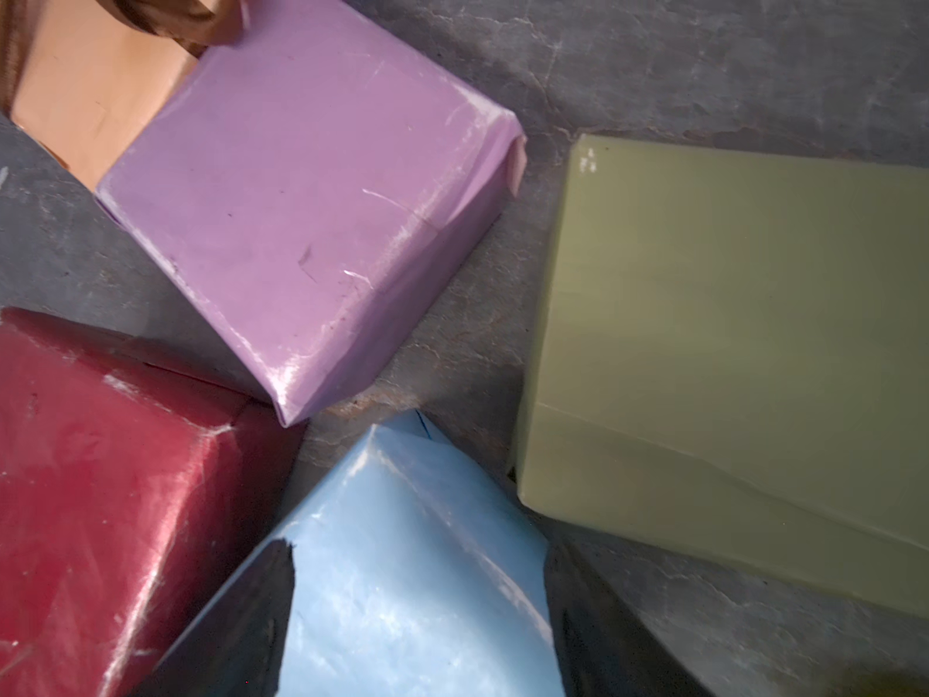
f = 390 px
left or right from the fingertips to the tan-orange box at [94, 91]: left
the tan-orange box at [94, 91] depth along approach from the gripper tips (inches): 7
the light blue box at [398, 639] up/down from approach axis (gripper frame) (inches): down: 2
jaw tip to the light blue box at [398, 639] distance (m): 0.05
